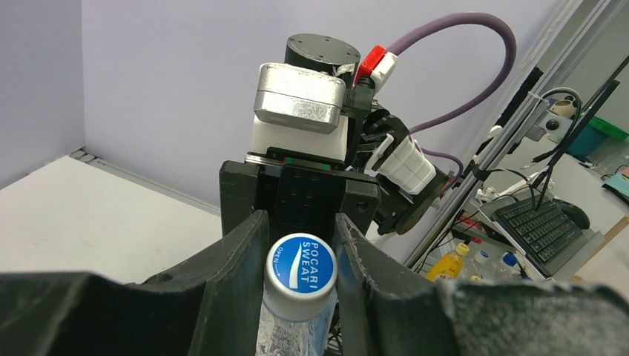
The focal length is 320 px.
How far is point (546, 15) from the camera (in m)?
0.670
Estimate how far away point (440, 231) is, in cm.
87.1
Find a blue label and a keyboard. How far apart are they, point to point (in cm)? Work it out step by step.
Blue label: pixel (302, 259), depth ≈ 12.9 cm
Keyboard: pixel (551, 239), depth ≈ 66.1 cm
Offset in the image plane ≈ 50.9 cm
Depth offset = 66.1 - 12.9 = 53.2 cm
Straight-line distance = √(offset in the image plane² + depth offset²) = √(50.9² + 53.2²) = 73.6 cm
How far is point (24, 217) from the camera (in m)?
0.696
